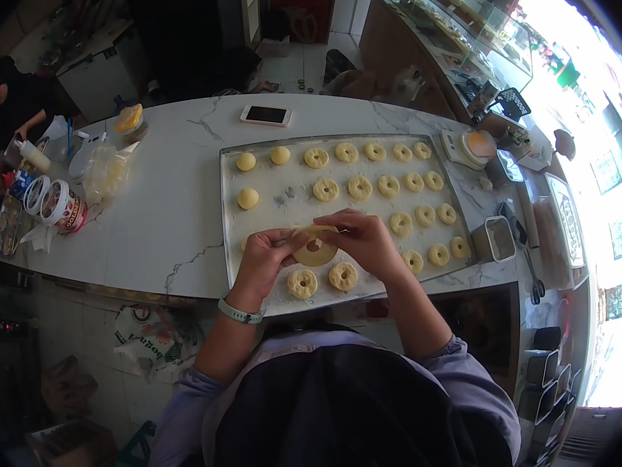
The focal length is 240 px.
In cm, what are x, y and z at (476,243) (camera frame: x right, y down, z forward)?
(45.3, 2.6, 54.5)

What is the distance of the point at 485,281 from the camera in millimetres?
539

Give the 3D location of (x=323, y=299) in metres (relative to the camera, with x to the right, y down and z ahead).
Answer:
(0.026, 0.136, 0.487)

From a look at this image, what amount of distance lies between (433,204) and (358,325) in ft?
3.014

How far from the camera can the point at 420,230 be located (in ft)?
1.816

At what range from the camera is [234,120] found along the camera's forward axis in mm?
599

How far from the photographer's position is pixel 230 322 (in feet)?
1.007

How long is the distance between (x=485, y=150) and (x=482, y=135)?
0.210 feet

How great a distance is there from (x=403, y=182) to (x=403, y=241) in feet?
0.520

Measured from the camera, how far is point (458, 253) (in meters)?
0.538

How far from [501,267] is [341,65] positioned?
1.729 meters

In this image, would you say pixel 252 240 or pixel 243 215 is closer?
pixel 252 240

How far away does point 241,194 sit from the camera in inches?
20.11

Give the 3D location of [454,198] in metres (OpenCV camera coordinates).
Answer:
(0.407, -0.102, 0.591)

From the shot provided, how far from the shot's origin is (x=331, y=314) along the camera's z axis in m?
1.242

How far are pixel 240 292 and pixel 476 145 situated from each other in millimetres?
831

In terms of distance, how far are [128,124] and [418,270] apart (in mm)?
861

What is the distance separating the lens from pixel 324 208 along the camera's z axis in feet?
1.786

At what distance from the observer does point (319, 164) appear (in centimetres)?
57.3

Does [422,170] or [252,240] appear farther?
[422,170]
